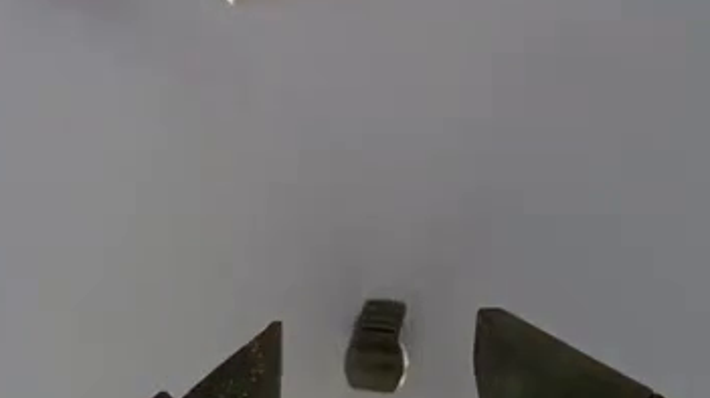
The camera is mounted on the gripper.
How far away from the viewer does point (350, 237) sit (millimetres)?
166 millimetres.
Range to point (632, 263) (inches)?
6.3 inches.
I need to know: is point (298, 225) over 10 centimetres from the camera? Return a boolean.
True
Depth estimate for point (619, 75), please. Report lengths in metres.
0.162 metres.
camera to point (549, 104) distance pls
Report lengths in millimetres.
163 millimetres.
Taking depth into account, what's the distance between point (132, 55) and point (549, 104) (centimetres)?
10.8 centimetres.
